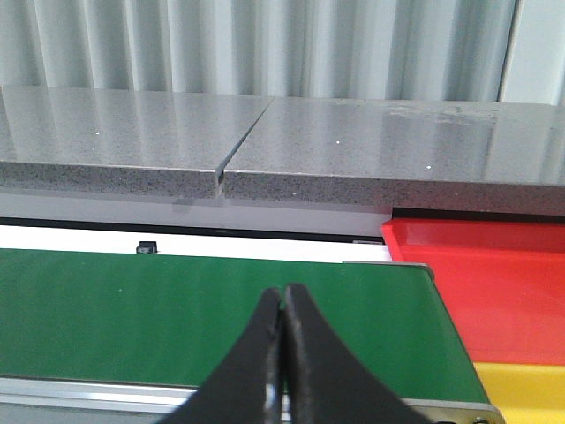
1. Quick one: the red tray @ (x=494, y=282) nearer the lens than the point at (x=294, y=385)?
no
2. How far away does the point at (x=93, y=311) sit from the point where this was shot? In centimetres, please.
32.0 centimetres
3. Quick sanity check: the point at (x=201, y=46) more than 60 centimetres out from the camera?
yes
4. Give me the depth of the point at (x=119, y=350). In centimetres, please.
28.3 centimetres
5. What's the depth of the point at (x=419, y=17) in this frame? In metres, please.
1.046 metres
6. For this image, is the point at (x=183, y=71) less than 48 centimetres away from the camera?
no
